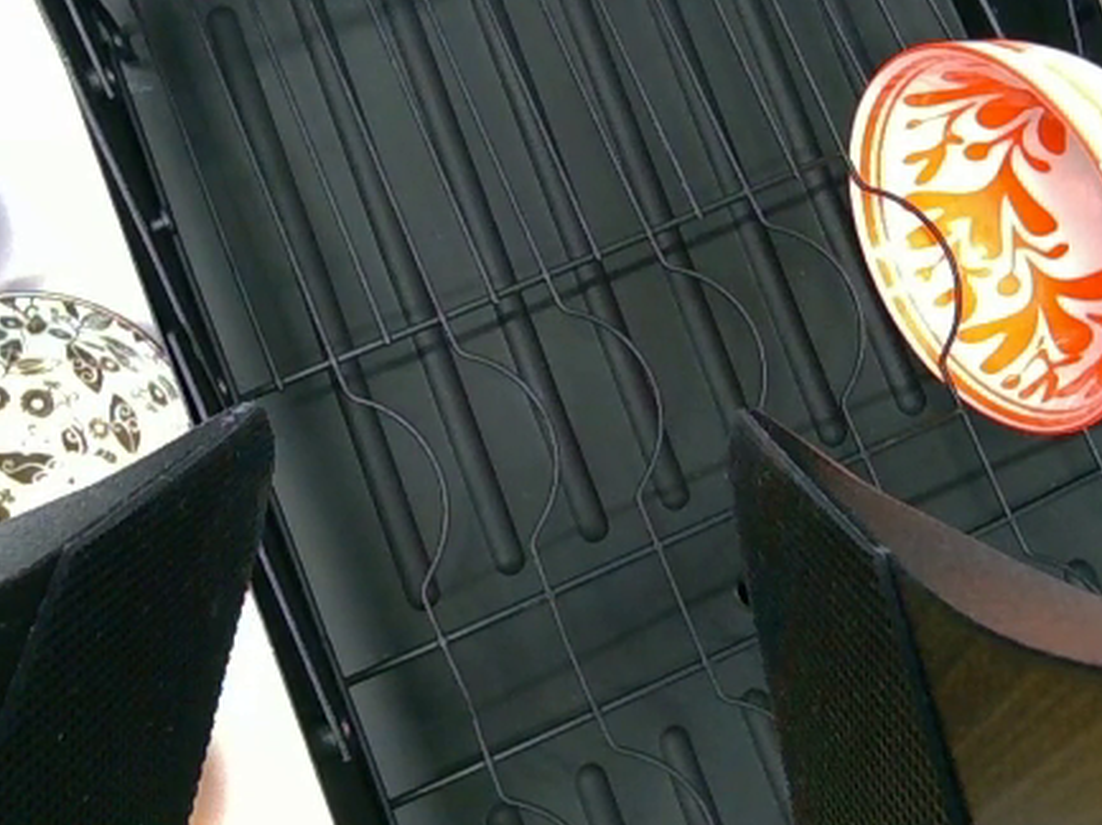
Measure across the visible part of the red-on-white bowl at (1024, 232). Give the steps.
Physical span ≈ 10.9 cm
Edge pixels: (1029, 44), (1029, 431)
Apparent span = 431 - 44 = 387 px
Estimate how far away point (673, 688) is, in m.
0.326
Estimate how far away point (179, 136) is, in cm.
33.6
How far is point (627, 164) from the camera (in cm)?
34.9
